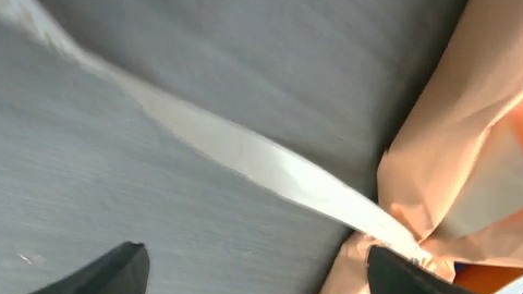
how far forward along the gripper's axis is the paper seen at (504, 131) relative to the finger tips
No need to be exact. I'd say 7 centimetres.
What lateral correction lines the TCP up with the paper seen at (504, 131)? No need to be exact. My estimate is 12 centimetres right.
